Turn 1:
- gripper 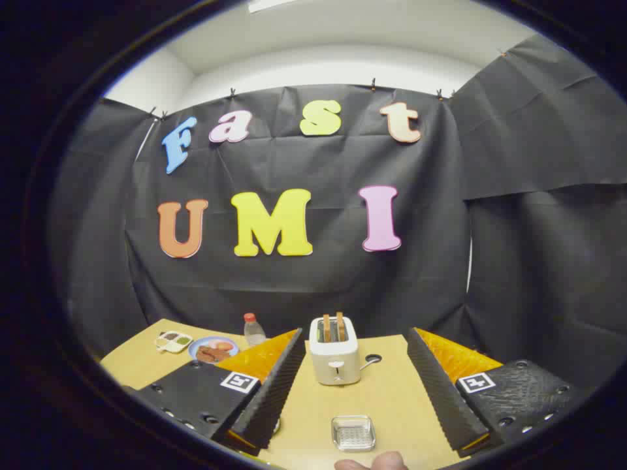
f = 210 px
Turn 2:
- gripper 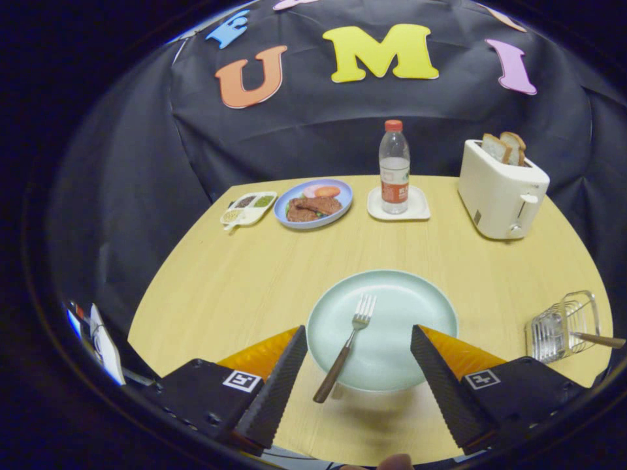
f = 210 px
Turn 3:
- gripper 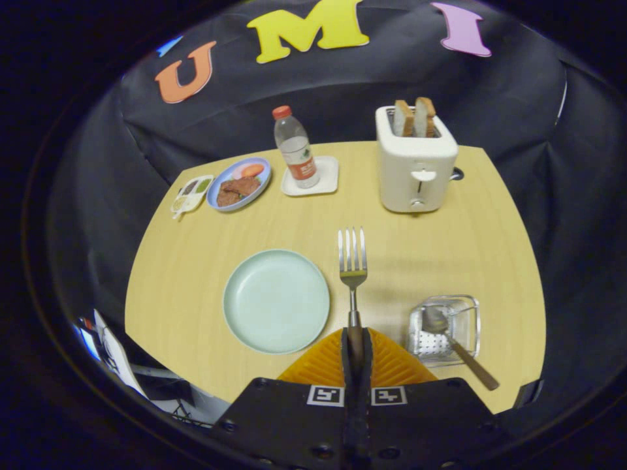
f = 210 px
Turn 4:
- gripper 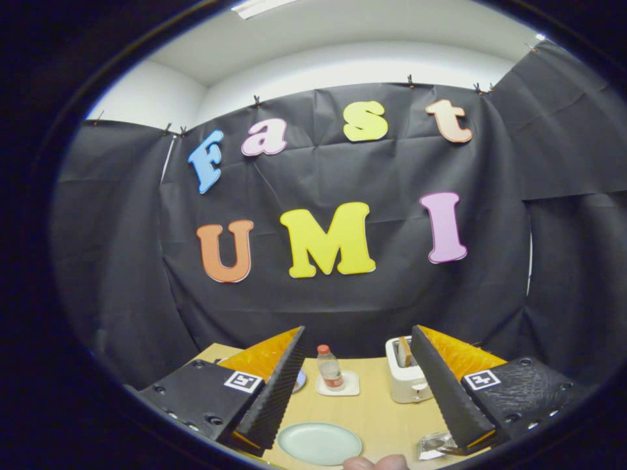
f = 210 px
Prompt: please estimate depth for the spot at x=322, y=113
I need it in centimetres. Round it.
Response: 85

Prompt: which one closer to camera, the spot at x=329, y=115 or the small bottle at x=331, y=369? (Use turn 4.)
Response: small bottle at x=331, y=369

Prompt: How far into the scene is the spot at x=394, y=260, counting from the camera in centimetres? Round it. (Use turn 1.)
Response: 85

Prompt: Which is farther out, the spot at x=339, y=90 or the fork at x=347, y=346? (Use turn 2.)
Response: spot at x=339, y=90

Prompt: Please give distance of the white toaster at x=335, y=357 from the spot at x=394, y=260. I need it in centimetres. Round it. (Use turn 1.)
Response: 57

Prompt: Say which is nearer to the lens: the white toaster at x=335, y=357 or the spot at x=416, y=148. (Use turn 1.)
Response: white toaster at x=335, y=357

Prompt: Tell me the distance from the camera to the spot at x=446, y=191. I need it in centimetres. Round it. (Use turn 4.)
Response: 70

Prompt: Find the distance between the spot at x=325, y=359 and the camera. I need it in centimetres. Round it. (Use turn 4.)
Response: 46

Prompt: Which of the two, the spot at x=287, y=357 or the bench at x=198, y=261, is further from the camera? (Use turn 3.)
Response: bench at x=198, y=261

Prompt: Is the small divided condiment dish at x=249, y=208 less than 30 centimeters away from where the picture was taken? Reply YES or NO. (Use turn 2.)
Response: NO

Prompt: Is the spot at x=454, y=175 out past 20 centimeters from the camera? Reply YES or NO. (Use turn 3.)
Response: YES

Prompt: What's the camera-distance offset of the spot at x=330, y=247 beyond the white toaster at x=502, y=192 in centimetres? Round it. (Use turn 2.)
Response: 18

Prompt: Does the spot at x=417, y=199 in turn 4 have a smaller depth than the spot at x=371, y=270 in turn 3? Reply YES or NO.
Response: NO

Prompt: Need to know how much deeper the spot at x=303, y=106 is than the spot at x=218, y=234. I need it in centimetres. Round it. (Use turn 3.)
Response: 8

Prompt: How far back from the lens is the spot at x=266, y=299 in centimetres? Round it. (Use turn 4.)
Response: 86

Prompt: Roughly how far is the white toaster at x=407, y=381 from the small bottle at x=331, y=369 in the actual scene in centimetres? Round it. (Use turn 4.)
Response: 21

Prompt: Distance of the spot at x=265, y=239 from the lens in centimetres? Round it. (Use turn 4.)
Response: 88

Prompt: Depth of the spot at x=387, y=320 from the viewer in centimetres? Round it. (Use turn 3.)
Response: 29

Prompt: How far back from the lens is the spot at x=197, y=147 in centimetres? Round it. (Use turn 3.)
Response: 73

